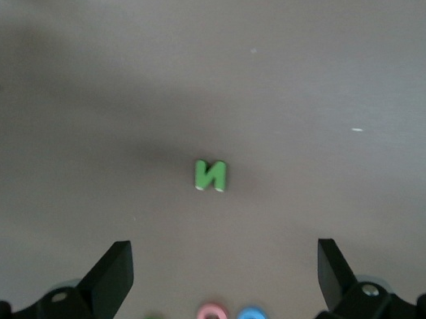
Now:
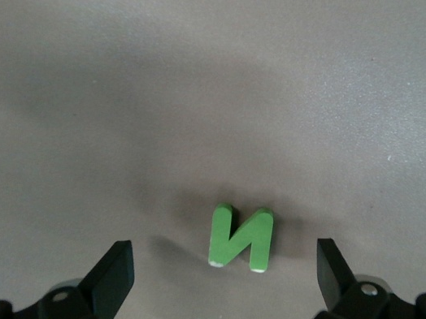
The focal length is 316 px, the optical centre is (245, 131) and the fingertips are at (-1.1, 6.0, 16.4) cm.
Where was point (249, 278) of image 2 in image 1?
[216, 194]
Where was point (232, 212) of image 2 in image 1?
[206, 163]
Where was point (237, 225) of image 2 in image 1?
[208, 168]
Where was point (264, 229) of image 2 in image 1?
[221, 170]
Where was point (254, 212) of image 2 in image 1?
[215, 162]
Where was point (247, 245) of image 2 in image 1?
[213, 178]
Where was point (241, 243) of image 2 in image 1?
[210, 177]
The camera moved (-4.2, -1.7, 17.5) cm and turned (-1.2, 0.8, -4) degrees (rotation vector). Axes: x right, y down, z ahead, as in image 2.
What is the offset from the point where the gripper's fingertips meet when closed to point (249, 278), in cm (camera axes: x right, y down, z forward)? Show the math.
Match in image 1: (216, 194)
Lens distortion: small
Corrected for the turn = (216, 194) rotated by (1.2, -0.8, 4) degrees = (208, 185)
Shift in y = 185 - 278 = -93 px
Pixels from centre = 185 - 131 = 54 px
Depth = (focal length * move down - pixels from centre * move ahead) / shift = (316 * (-1.7) - 54 * 17.5) / (-93) = (-537.2 - 945) / (-93) = -1482.2 / (-93) = 15.9 cm
Right of the camera = (x - centre x) * depth / focal length = (249 - 245) * 15.9 / 316 = 0.2 cm
Down from the camera = (y - centre y) * depth / focal length = (278 - 131) * 15.9 / 316 = 7.4 cm
From the fingertips = (right, down, depth) - fingertips = (0.2, 7.4, 15.9) - (-1.1, 6.0, 16.4) = (1.3, 1.4, -0.5) cm
Between the fingers? maybe
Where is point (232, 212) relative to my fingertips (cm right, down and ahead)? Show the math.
Match in image 1: (206, 163)
Lens distortion: small
Corrected for the turn = (206, 163) rotated by (1.2, -0.8, 4) degrees = (200, 153)
Shift in y = 153 - 212 = -59 px
Pixels from centre = 153 - 131 = 22 px
Depth = (focal length * move down - pixels from centre * move ahead) / shift = (316 * (-1.7) - 22 * 17.5) / (-59) = (-537.2 - 385) / (-59) = -922.2 / (-59) = 15.6 cm
Right of the camera = (x - centre x) * depth / focal length = (232 - 245) * 15.6 / 316 = -0.6 cm
Down from the camera = (y - centre y) * depth / focal length = (212 - 131) * 15.6 / 316 = 4.0 cm
From the fingertips = (right, down, depth) - fingertips = (-0.6, 4.0, 15.6) - (-1.1, 6.0, 16.4) = (0.5, -2.0, -0.8) cm
Between the fingers? no
